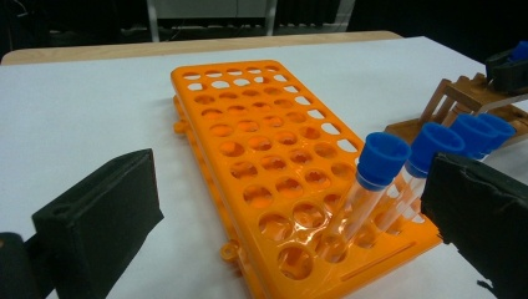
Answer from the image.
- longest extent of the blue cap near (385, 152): 0.022 m
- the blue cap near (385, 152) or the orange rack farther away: the orange rack
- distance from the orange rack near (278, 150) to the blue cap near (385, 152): 0.104 m
